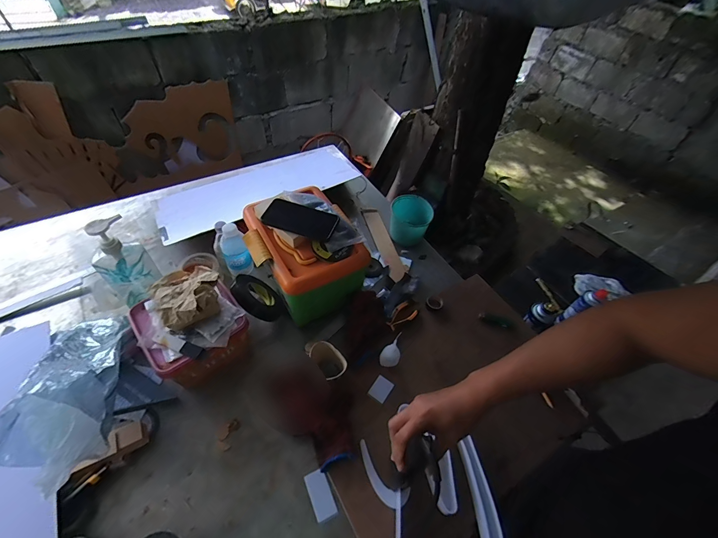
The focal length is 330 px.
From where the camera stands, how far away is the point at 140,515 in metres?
0.571

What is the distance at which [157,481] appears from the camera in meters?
0.609

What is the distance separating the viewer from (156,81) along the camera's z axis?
1.423 meters

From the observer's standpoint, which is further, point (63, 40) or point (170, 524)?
point (63, 40)

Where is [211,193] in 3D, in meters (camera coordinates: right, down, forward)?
(-0.462, -0.237, 1.029)

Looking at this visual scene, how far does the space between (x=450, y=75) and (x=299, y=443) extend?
62.27 inches

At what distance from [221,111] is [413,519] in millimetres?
1818

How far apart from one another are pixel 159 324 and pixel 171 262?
0.314m

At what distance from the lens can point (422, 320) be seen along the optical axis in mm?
824

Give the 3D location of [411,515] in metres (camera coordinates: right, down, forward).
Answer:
(0.096, 0.449, 0.599)

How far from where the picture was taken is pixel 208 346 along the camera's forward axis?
0.627m

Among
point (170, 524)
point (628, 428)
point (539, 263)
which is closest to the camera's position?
point (170, 524)

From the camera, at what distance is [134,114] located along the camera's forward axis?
1.457m

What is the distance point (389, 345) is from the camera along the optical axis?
0.713 metres

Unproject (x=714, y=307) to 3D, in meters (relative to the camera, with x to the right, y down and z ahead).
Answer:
(0.337, 0.036, 0.312)

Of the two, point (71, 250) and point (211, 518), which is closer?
point (211, 518)

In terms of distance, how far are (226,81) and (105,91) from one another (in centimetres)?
49.1

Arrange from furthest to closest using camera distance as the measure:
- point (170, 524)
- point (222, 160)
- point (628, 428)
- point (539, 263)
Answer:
point (222, 160) → point (628, 428) → point (539, 263) → point (170, 524)

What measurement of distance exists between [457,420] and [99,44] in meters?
1.739

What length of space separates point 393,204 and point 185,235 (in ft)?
1.937

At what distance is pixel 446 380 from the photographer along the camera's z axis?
0.722m

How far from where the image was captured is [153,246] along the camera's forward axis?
942mm
